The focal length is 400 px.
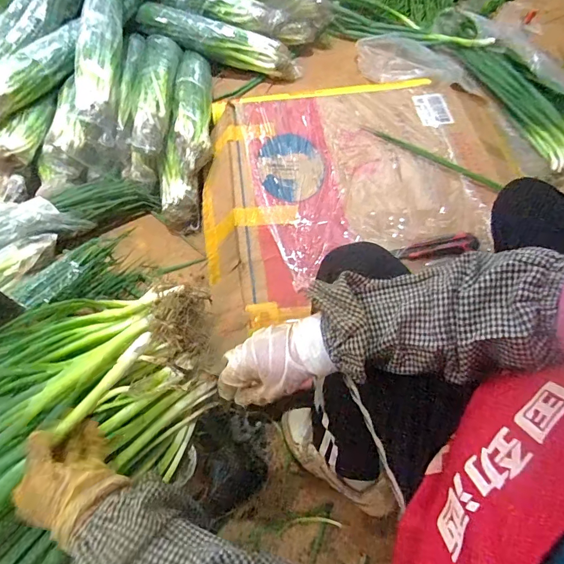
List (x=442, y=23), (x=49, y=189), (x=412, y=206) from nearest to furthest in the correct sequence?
(x=412, y=206), (x=49, y=189), (x=442, y=23)

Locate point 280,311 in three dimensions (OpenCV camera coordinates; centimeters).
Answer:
(-0.2, 5.4, 76.5)

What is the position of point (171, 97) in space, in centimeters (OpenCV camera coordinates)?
(-27.9, -47.3, 102.3)

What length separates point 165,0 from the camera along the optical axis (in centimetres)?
119.3

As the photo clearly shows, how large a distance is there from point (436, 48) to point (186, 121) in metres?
0.85

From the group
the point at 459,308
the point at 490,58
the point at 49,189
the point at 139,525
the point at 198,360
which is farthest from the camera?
the point at 490,58

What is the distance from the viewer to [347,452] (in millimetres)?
615

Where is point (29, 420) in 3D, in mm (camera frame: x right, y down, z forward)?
(-295, 161, 489)

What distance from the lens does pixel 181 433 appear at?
55.2cm

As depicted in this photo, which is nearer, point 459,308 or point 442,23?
point 459,308

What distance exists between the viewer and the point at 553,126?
1.05 metres

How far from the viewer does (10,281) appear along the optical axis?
0.84 m

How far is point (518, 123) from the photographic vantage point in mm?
1065

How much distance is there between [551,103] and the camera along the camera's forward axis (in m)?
1.08

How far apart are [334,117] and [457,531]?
0.89 m

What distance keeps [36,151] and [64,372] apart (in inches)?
31.35

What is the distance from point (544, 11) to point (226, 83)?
3.740 ft

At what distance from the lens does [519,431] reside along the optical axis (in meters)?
0.27

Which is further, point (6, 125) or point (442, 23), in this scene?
point (442, 23)

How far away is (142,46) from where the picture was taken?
114.5 centimetres

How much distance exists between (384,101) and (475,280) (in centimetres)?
78.2

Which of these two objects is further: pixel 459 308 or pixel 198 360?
pixel 198 360

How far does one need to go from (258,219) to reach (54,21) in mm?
830
